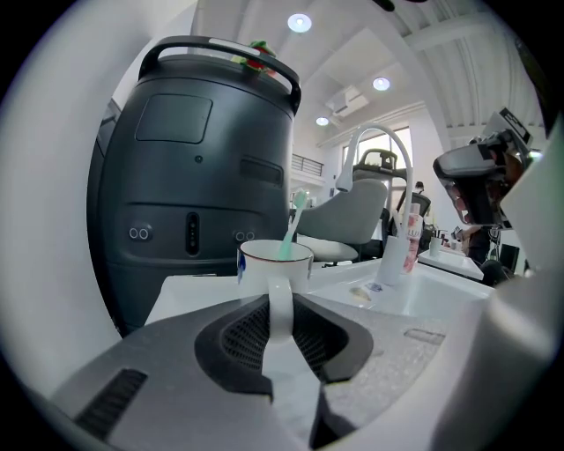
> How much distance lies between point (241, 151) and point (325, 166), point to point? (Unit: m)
Just about 6.855 m.
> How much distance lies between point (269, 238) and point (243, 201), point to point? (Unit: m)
Just about 0.117 m.
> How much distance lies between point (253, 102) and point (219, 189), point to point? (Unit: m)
Just about 0.246 m.
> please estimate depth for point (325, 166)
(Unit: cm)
About 610.7 cm from the camera.
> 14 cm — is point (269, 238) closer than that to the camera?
Nope
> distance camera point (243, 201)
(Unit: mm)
About 293 mm.
